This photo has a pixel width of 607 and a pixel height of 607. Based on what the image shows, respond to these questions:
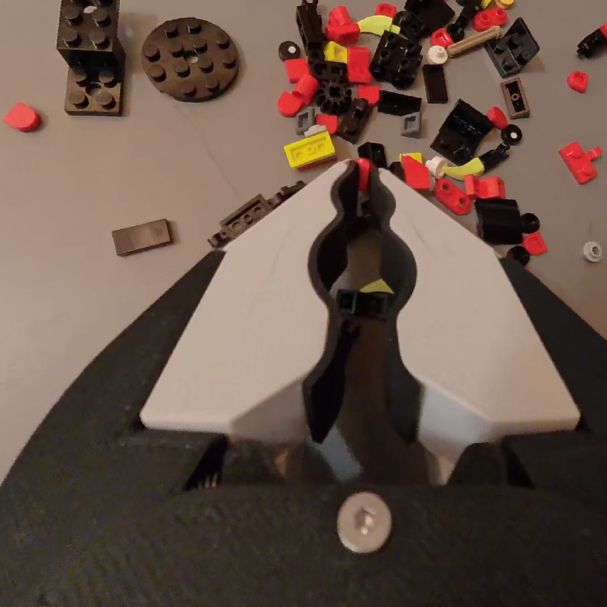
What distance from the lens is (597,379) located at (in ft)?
0.223

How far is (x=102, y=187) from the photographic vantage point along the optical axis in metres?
0.153

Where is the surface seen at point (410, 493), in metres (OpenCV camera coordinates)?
(0.013, 0.021, 0.057)

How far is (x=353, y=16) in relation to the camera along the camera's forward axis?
0.530 feet

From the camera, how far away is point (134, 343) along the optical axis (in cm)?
8.4

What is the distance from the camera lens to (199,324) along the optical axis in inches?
3.35

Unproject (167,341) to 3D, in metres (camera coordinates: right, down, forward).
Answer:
(-0.022, 0.005, 0.083)

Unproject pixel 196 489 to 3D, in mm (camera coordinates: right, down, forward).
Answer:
(-13, 22, 67)

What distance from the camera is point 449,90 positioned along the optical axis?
16.3 centimetres

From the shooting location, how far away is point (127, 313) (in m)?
0.151

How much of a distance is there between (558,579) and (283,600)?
27 mm

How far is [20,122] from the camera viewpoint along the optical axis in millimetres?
149

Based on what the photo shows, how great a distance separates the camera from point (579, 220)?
162 millimetres
